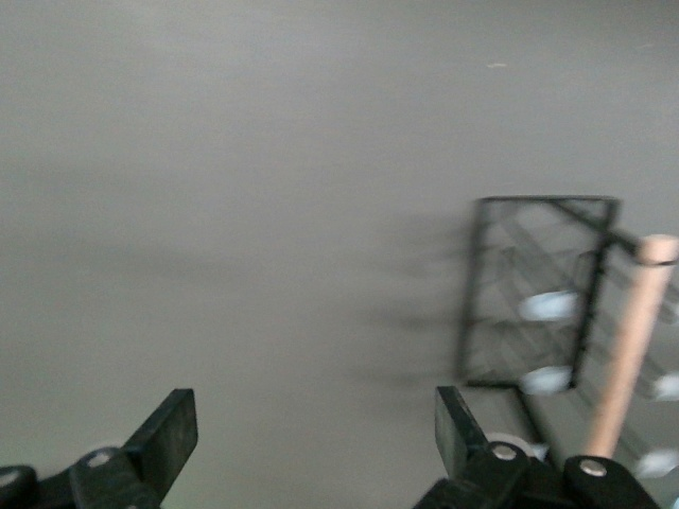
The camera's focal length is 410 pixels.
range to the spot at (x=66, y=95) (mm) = 416
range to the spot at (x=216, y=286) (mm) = 478
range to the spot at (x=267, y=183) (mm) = 433
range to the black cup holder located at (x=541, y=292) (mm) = 453
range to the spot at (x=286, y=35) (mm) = 384
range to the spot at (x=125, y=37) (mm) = 394
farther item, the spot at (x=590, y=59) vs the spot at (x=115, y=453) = spot at (x=590, y=59)
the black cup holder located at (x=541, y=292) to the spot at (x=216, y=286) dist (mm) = 367
